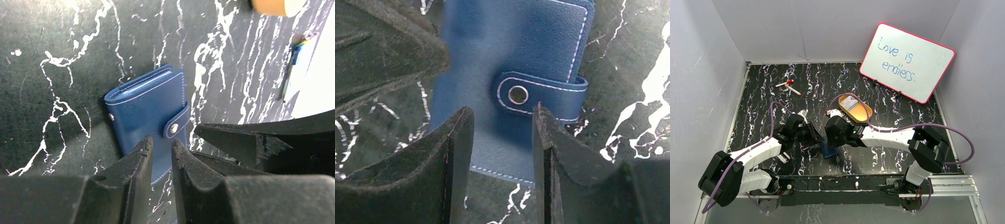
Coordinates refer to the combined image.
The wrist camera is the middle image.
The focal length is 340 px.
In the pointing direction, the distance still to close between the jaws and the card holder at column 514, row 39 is 4 centimetres.
